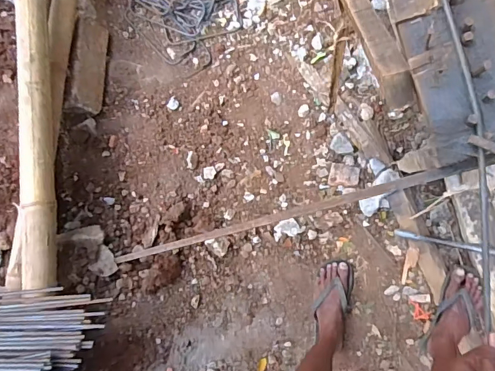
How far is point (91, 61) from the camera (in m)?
1.20
